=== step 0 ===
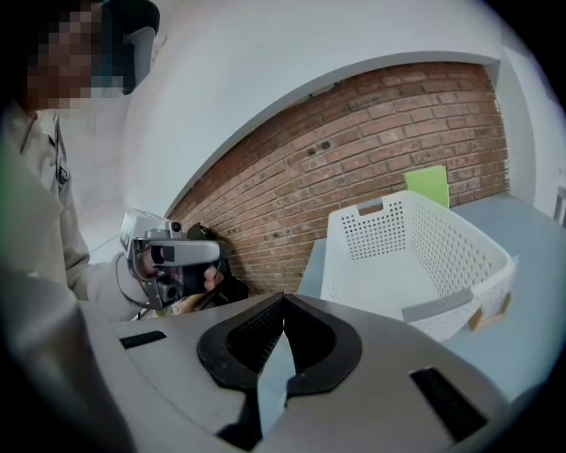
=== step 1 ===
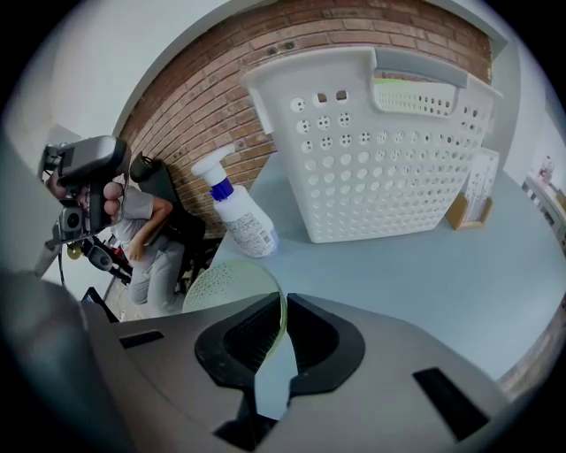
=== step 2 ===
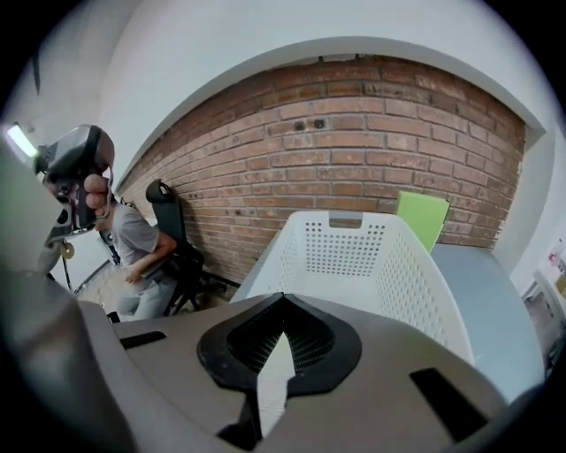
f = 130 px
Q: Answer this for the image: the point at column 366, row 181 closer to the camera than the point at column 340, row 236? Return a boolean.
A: False
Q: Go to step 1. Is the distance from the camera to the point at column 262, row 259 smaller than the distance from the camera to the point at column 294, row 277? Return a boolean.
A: False
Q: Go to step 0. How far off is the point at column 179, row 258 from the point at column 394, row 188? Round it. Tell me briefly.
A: I get 75 centimeters.
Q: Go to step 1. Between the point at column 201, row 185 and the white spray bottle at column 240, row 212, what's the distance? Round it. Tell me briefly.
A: I'd say 95 centimeters.
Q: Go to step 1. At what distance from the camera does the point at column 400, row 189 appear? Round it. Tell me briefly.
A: I'd say 11 centimeters.
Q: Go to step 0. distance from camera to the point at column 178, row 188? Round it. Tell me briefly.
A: 85 centimeters.
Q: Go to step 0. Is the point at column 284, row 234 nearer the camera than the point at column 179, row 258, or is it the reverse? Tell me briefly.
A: Looks like the point at column 179, row 258.
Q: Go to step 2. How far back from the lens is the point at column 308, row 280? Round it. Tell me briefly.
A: I'd say 39 centimeters.
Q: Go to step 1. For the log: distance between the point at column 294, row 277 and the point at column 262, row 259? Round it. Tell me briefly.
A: Close to 7 centimeters.
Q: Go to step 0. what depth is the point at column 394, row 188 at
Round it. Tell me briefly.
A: 48 centimeters from the camera.
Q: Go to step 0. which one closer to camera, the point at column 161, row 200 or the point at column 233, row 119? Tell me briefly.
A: That would be the point at column 233, row 119.
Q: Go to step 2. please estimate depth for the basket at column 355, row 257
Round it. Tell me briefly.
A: Depth: 33 centimeters.
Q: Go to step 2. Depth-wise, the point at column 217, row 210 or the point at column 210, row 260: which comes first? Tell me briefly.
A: Looks like the point at column 217, row 210.
